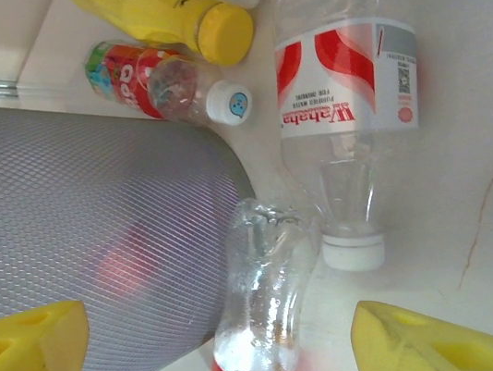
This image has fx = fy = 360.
Suppose a coordinate system puts the white-capped bottle @ 346,106 at a higher x than the yellow bottle @ 172,9. Toward which image side, right or left, does x increase?
Answer: right
If the robot kept only the left half of the image, would the yellow bottle @ 172,9 still be visible?
Answer: yes
Sliding a ruler held flat across the picture from its bottom edge upward, which of the yellow bottle @ 172,9 or the white-capped bottle @ 346,106 does the ruler reach first?
Answer: the white-capped bottle
